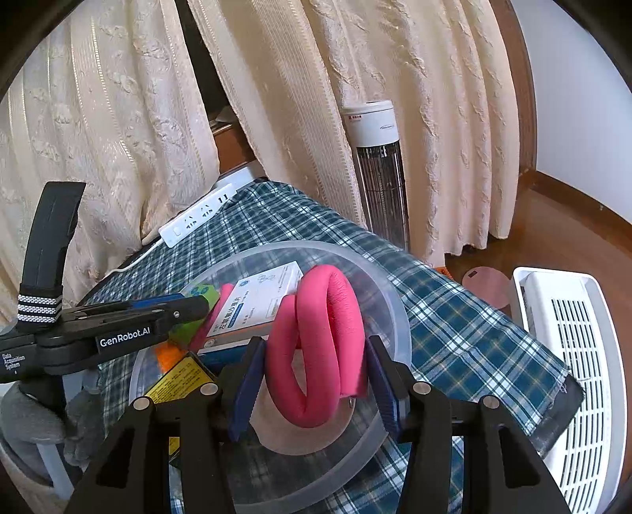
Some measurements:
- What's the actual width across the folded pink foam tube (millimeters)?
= 45
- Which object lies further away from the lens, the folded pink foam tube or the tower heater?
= tower heater
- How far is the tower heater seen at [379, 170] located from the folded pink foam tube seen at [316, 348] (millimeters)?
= 538
